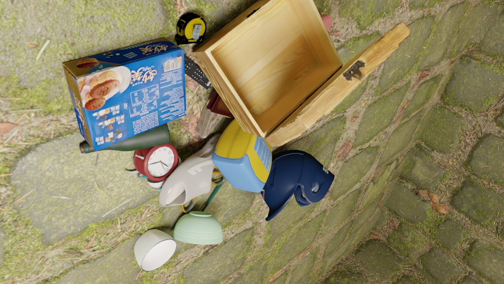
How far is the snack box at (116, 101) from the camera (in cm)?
68.9
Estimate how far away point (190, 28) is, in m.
0.712
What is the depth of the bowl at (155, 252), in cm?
101.6
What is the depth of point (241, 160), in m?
0.904
